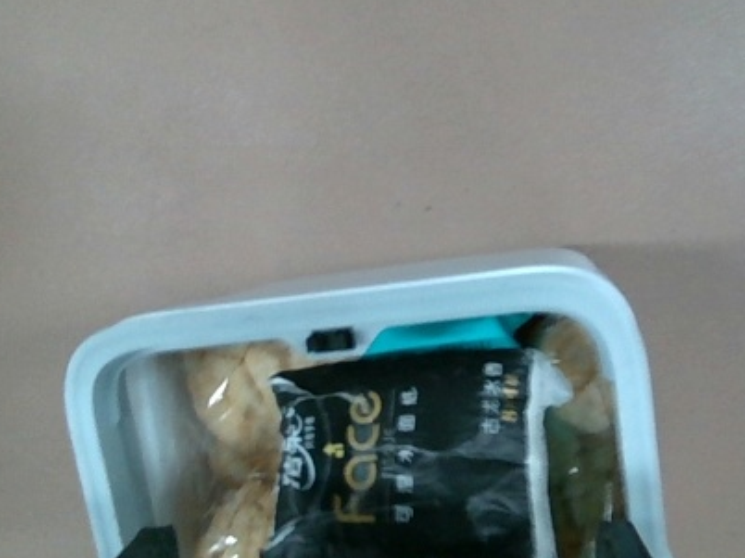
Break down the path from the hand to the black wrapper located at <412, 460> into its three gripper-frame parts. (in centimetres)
right: 0.5 cm / up: 1.6 cm / forward: 0.7 cm
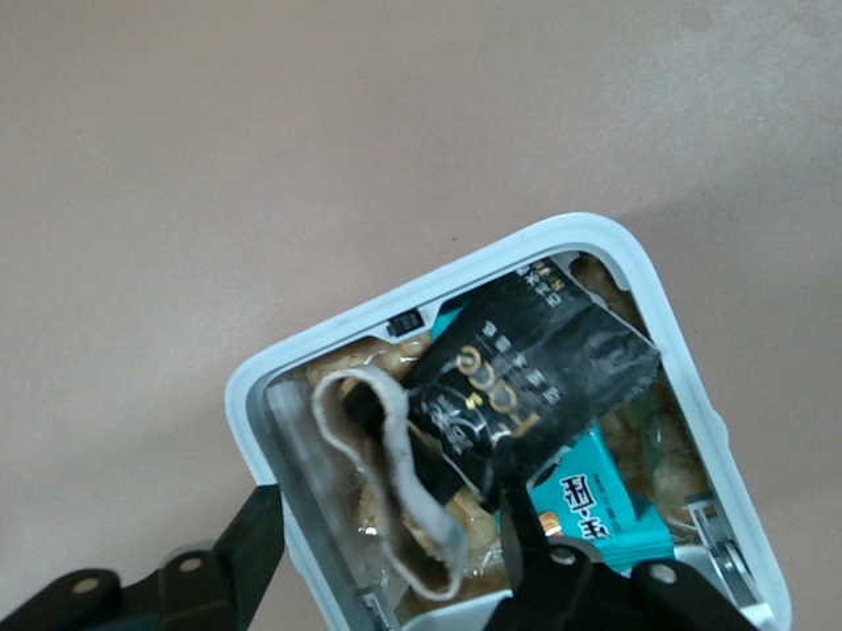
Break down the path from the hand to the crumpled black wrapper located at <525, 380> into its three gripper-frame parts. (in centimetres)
right: 4.0 cm / up: 4.3 cm / back: 1.1 cm
